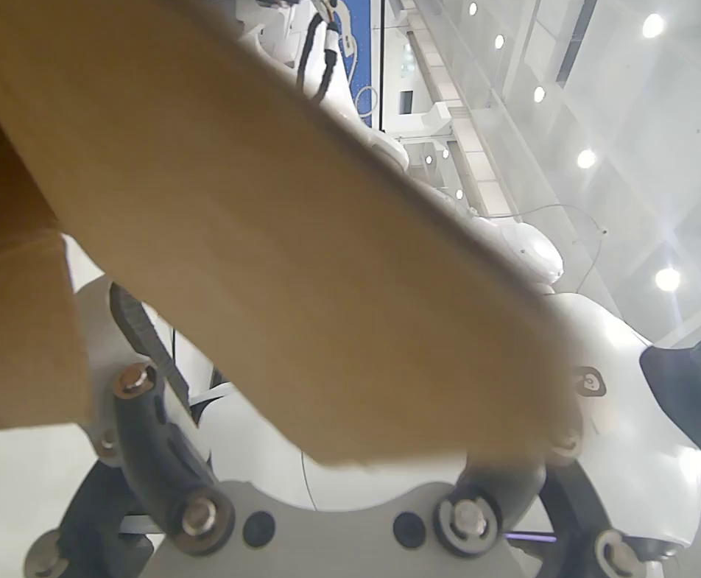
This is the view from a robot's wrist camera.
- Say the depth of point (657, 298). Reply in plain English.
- The distance between the lens and point (657, 298) is 3.80 metres.
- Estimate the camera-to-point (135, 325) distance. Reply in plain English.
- Measured from the camera, point (135, 325) is 0.09 metres away.
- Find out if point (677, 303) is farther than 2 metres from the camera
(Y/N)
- Y
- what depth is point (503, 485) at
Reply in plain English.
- Point (503, 485) sits 0.07 metres from the camera.
